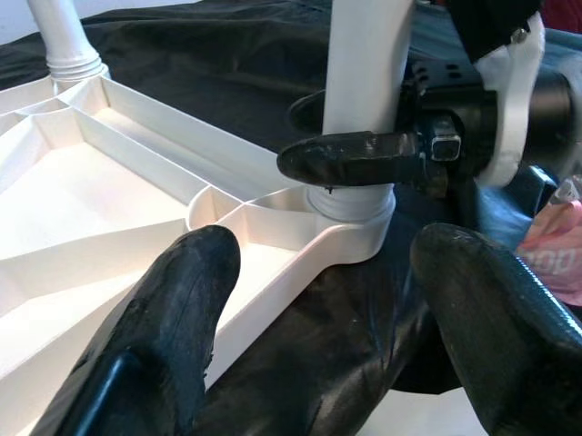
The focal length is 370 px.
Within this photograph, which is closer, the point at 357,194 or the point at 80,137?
the point at 357,194

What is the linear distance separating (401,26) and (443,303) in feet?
0.396

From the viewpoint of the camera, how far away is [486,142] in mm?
163

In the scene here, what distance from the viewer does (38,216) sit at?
251 millimetres

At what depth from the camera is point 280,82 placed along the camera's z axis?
42.3 centimetres

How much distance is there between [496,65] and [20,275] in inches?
10.21

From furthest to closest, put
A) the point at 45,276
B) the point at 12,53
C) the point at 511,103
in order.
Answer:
the point at 12,53
the point at 45,276
the point at 511,103

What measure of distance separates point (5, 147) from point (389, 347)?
322mm

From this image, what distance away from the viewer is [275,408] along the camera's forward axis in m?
0.172

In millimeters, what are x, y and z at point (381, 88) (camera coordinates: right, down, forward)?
(39, -59, 166)

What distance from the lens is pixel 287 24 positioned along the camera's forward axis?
1.508ft

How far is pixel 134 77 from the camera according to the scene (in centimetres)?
43.9

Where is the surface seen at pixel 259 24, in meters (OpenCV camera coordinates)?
(-0.045, -0.246, 0.467)

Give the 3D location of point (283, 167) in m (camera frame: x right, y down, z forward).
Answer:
(-0.006, -0.026, 0.195)

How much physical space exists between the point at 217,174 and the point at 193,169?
0.079 feet

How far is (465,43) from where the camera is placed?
0.148 metres

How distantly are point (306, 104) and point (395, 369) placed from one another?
160 mm

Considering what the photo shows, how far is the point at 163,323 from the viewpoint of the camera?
6.1cm

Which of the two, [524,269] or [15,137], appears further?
[15,137]

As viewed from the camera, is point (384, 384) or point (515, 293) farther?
point (384, 384)

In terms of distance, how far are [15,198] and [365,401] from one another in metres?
0.272

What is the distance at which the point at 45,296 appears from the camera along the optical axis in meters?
0.203

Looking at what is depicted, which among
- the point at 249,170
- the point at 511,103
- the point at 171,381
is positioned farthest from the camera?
the point at 249,170
